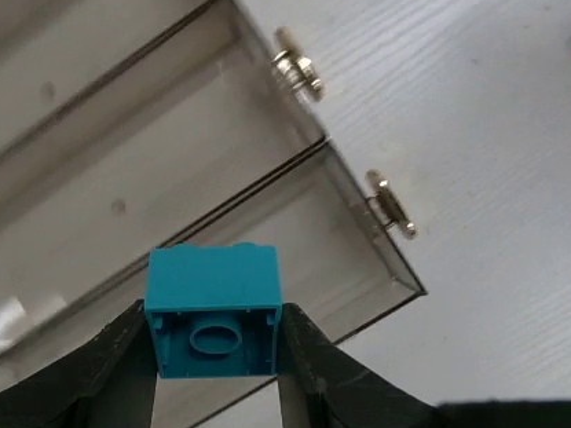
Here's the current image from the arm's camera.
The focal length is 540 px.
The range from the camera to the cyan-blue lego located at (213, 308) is 5 in.
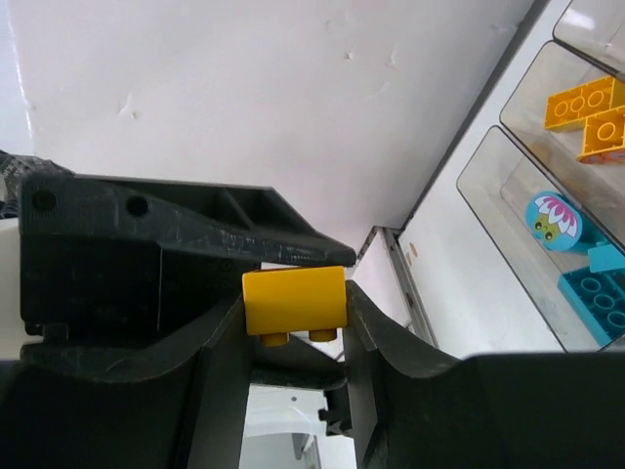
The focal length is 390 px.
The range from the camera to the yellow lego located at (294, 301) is 5 in.
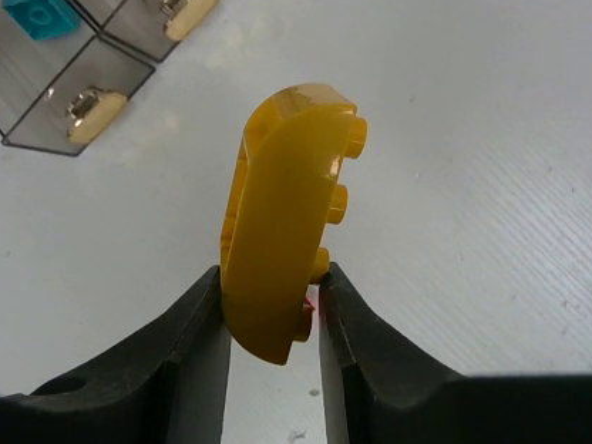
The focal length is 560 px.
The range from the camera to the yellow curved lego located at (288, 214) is 5 in.
